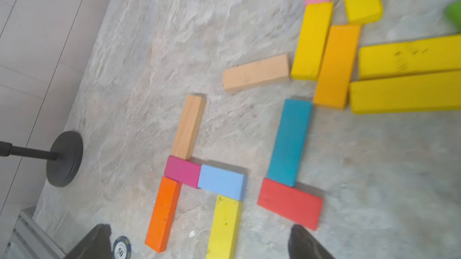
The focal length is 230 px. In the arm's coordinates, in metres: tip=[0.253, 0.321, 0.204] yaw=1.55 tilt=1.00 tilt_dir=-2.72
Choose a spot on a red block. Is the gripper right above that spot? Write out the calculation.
Red block: pixel (298, 206)
Going straight down, the gripper lands at: (294, 218)
Gap right in the image ~ 0.006 m
Gap up in the image ~ 0.010 m
Image right, in the arm's axes = (cos(yaw), sin(yaw)) = (cos(1.55), sin(1.55)) = (0.021, 1.000)
Image up, in the arm's axes = (-sin(yaw), cos(yaw)) = (-1.000, 0.021)
Move = gap right * image right + gap up * image up = 0.006 * (0.021, 1.000) + 0.010 * (-1.000, 0.021) = (-0.010, 0.006) m
New position = tip + move = (0.253, 0.321) + (-0.010, 0.006) = (0.243, 0.327) m
Distance to move = sqrt((-0.010)**2 + 0.006**2) = 0.012 m
Lined up (within 0.02 m)? 0.012 < 0.02, so yes
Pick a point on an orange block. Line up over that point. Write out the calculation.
Orange block: pixel (332, 89)
Going straight down, the gripper lands at: (294, 218)
Gap right in the image ~ 0.058 m
Gap up in the image ~ 0.119 m
Image right, in the arm's axes = (cos(yaw), sin(yaw)) = (cos(1.55), sin(1.55)) = (0.021, 1.000)
Image up, in the arm's axes = (-sin(yaw), cos(yaw)) = (-1.000, 0.021)
Move = gap right * image right + gap up * image up = 0.058 * (0.021, 1.000) + 0.119 * (-1.000, 0.021) = (-0.118, 0.060) m
New position = tip + move = (0.253, 0.321) + (-0.118, 0.060) = (0.135, 0.381) m
Distance to move = sqrt((-0.118)**2 + 0.060**2) = 0.132 m
Lined up already (within 0.02 m)? 0.132 >= 0.02, so no
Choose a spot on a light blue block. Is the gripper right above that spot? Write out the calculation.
Light blue block: pixel (296, 114)
Going straight down, the gripper lands at: (294, 218)
Gap right in the image ~ 0.017 m
Gap up in the image ~ 0.099 m
Image right, in the arm's axes = (cos(yaw), sin(yaw)) = (cos(1.55), sin(1.55)) = (0.021, 1.000)
Image up, in the arm's axes = (-sin(yaw), cos(yaw)) = (-1.000, 0.021)
Move = gap right * image right + gap up * image up = 0.017 * (0.021, 1.000) + 0.099 * (-1.000, 0.021) = (-0.099, 0.019) m
New position = tip + move = (0.253, 0.321) + (-0.099, 0.019) = (0.154, 0.340) m
Distance to move = sqrt((-0.099)**2 + 0.019**2) = 0.101 m
Lined up (within 0.02 m)? 0.101 >= 0.02, so no
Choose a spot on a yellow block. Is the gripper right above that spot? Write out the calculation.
Yellow block: pixel (445, 90)
Going straight down, the gripper lands at: (294, 218)
Gap right in the image ~ 0.140 m
Gap up in the image ~ 0.098 m
Image right, in the arm's axes = (cos(yaw), sin(yaw)) = (cos(1.55), sin(1.55)) = (0.021, 1.000)
Image up, in the arm's axes = (-sin(yaw), cos(yaw)) = (-1.000, 0.021)
Move = gap right * image right + gap up * image up = 0.140 * (0.021, 1.000) + 0.098 * (-1.000, 0.021) = (-0.095, 0.142) m
New position = tip + move = (0.253, 0.321) + (-0.095, 0.142) = (0.158, 0.463) m
Distance to move = sqrt((-0.095)**2 + 0.142**2) = 0.171 m
Lined up (within 0.02 m)? 0.171 >= 0.02, so no
